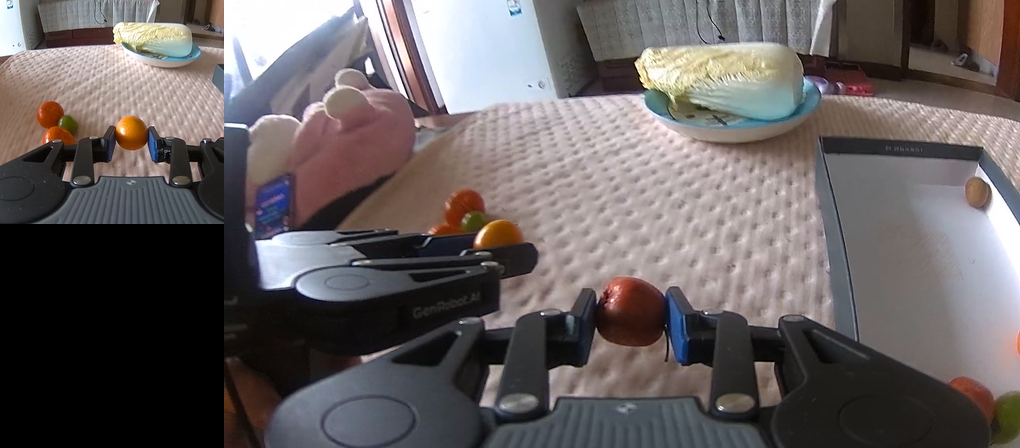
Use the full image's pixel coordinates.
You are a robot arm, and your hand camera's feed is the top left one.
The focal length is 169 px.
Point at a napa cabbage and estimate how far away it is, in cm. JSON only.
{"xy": [152, 39], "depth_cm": 38.0}
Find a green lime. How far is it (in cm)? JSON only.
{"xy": [68, 123], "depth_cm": 19.9}
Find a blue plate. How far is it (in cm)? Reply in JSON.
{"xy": [161, 60], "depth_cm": 33.7}
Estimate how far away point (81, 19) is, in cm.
154.9
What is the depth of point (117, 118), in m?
0.24
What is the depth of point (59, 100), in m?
0.27
